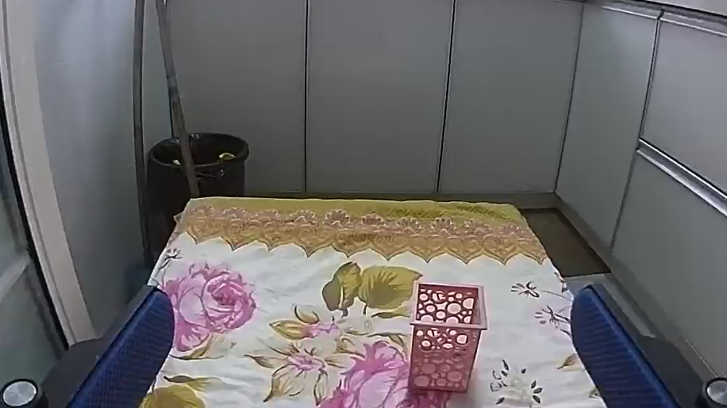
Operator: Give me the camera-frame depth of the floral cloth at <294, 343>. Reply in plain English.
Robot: The depth of the floral cloth at <294, 343> is 55 centimeters.
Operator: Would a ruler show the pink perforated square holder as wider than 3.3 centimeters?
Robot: Yes
